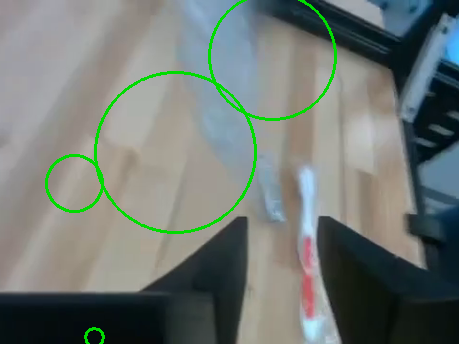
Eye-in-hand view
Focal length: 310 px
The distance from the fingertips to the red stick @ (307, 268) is 195 millimetres.
